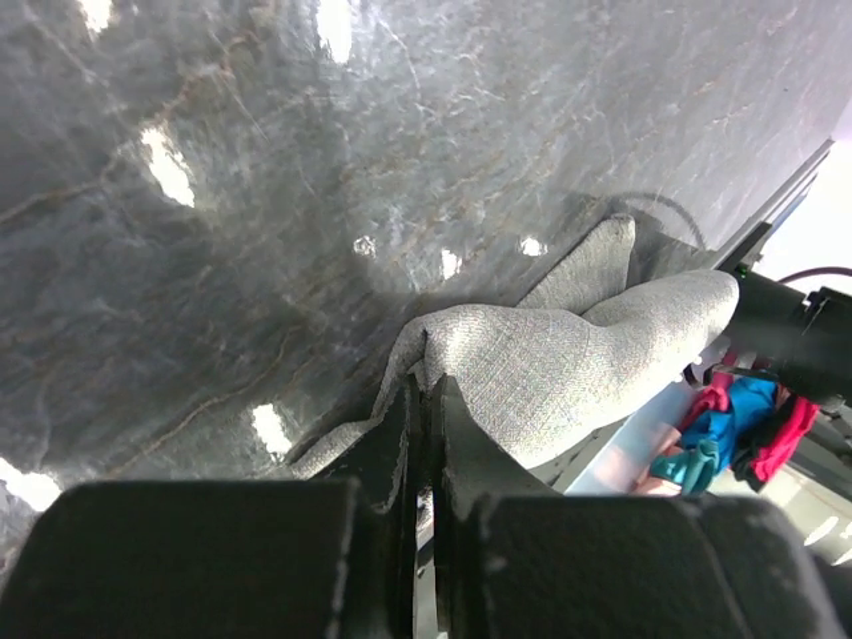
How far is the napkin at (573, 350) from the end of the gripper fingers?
Something like 5.6 centimeters.
